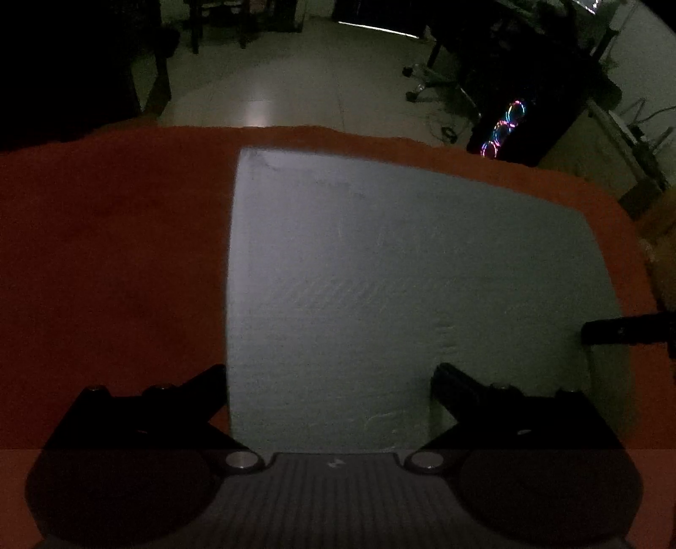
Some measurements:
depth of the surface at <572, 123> 81.9 centimetres
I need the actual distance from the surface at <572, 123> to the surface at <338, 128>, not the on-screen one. 98.2 centimetres
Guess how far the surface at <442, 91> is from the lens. 153.0 centimetres
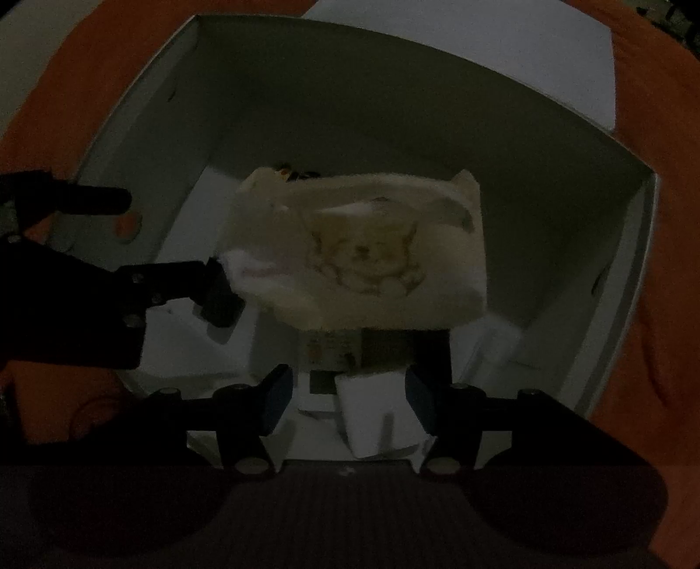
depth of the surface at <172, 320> 26.6 centimetres
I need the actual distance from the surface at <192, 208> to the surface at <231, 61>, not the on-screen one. 14.5 centimetres
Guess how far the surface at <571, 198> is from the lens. 18.1 centimetres
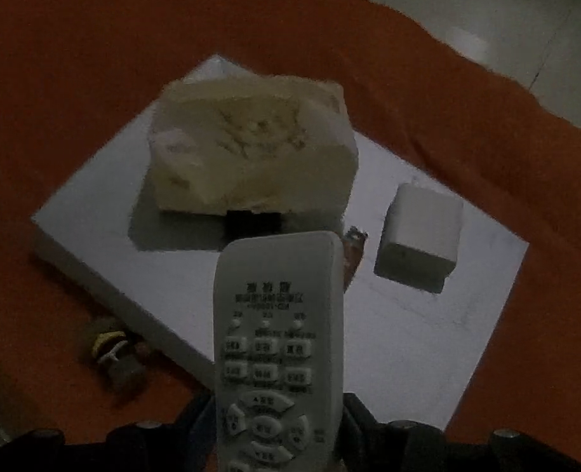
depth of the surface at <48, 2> 53.5 centimetres
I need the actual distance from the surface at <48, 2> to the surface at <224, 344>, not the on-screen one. 62.5 centimetres
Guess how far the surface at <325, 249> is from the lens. 12.8 centimetres
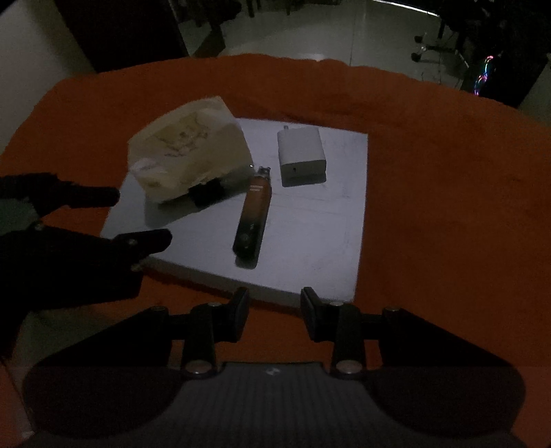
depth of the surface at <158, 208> 31.7 centimetres
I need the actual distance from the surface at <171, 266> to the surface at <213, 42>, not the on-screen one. 155.6 centimetres
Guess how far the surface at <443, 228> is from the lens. 29.6 centimetres
